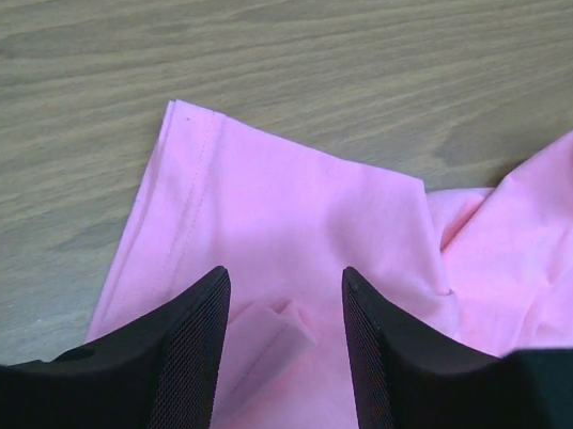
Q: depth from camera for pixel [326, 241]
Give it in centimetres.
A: Roughly 19.5 cm from the viewpoint.
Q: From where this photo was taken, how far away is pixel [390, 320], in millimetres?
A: 93 mm.
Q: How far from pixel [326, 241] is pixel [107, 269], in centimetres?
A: 9.7 cm or so.
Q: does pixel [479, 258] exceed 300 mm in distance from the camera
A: no
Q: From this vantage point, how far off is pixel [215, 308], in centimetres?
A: Approximately 12.6 cm.
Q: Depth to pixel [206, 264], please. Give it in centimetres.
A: The camera is 18.8 cm from pixel [206, 264].
